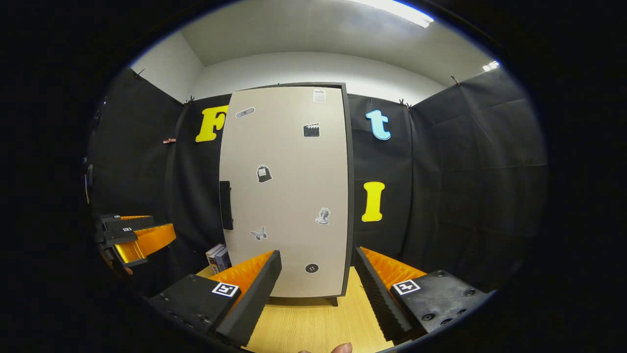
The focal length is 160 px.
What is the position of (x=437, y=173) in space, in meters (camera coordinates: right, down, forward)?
(0.692, -0.041, 0.683)

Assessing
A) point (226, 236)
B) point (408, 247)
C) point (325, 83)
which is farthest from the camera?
point (408, 247)

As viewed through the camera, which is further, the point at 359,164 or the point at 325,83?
the point at 359,164

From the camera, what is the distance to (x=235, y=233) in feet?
0.934

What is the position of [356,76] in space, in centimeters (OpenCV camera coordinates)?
(33.9, -93.6, 95.2)

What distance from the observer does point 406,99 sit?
3.114ft

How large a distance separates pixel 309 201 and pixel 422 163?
2.807 ft

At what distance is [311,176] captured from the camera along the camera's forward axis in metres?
0.317

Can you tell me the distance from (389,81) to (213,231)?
1777mm

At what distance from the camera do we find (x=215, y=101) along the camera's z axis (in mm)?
718

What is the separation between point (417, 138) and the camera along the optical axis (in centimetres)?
83.4

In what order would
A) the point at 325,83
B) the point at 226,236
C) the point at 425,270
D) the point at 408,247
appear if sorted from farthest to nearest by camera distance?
the point at 408,247, the point at 425,270, the point at 325,83, the point at 226,236

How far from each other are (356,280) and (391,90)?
57.53 inches

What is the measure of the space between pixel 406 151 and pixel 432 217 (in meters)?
0.503

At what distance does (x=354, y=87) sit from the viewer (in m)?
0.941

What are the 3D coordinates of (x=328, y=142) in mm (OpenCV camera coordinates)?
(32, -92, 328)

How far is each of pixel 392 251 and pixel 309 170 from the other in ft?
3.196

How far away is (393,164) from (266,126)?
0.832m

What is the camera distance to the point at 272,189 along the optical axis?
0.994 feet

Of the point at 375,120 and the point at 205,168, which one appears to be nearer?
the point at 205,168

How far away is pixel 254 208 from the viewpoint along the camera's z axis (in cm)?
29.5

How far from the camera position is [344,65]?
960 millimetres
